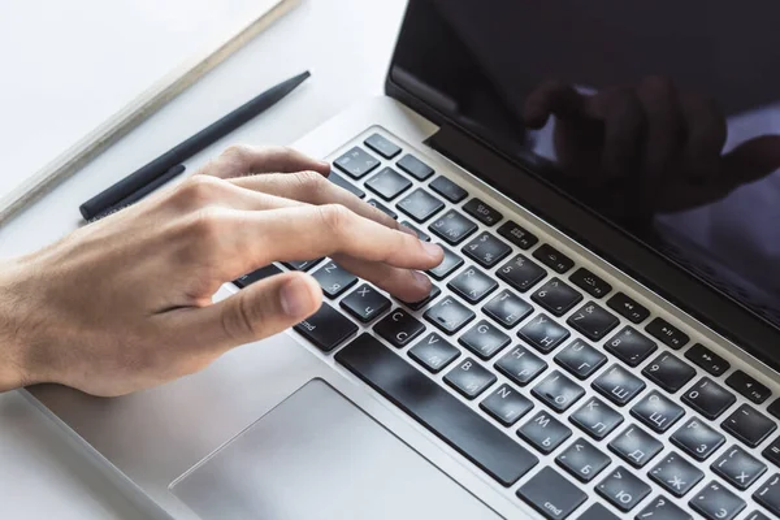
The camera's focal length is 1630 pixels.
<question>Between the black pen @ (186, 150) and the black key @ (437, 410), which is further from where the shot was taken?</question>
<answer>The black pen</answer>
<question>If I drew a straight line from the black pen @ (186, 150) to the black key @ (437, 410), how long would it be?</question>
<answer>Approx. 7.3 in</answer>
